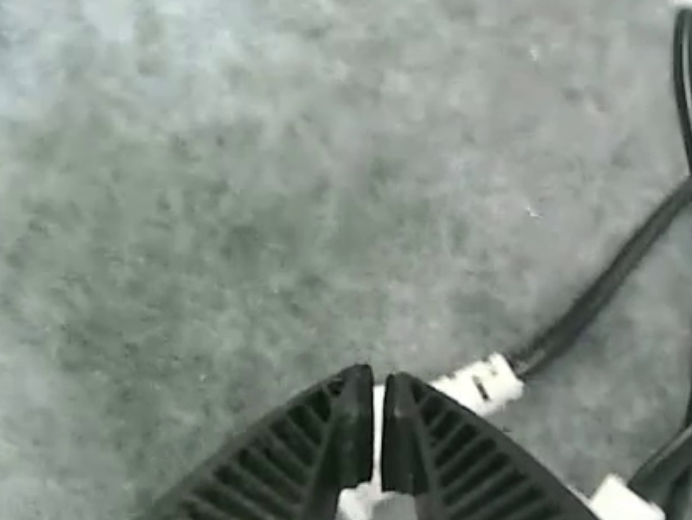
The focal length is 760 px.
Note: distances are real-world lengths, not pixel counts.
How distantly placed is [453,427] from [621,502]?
0.156ft

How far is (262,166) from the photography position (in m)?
0.17

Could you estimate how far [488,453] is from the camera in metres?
0.11

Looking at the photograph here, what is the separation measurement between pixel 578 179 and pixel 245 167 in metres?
0.07

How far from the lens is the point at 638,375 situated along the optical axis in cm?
14.3

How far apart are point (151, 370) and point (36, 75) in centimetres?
7.2

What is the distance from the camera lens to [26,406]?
0.581 ft

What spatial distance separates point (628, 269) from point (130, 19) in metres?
0.12

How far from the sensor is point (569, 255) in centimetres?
14.5

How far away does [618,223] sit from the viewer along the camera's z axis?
0.464 feet

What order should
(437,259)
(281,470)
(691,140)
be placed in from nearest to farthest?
(281,470) → (691,140) → (437,259)

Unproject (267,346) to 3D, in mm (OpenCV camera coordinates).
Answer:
(-17, 19, 166)

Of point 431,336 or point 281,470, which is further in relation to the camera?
point 431,336

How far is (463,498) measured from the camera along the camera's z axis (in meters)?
0.10

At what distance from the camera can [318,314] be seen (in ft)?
0.54

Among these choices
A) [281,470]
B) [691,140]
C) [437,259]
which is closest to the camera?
[281,470]

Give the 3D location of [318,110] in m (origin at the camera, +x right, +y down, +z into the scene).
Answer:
(-0.006, -0.031, 0.162)

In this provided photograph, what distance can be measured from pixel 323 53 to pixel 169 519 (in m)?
0.10

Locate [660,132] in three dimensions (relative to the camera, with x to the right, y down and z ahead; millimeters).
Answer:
(58, -24, 137)

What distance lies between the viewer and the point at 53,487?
0.580 feet

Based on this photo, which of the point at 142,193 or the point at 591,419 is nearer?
the point at 591,419

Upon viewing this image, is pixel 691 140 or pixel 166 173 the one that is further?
pixel 166 173
